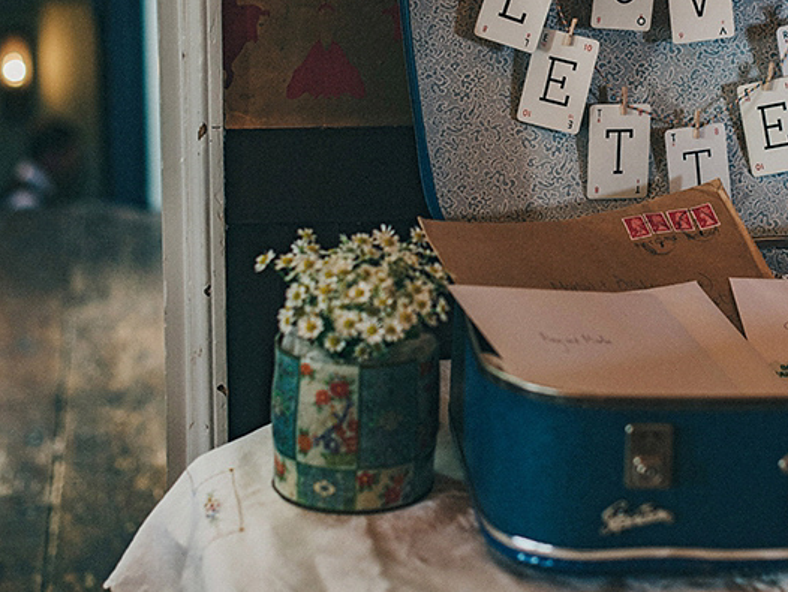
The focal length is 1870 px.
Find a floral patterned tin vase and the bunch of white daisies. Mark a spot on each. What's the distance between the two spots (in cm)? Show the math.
Floral patterned tin vase: pixel (355, 424), depth ≈ 138.2 cm
Bunch of white daisies: pixel (358, 291), depth ≈ 138.2 cm
Difference in the image plane ≈ 9.9 cm
Depth difference = 138.2 - 138.2 = 0.0 cm
Distance = √(difference in the image plane² + depth difference²) = √(9.9² + 0.0²) = 9.9 cm
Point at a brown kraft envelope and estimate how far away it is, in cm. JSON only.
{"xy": [611, 249], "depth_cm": 157.5}
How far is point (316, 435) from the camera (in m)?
1.39
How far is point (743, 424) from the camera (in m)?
1.28
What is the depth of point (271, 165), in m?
1.68
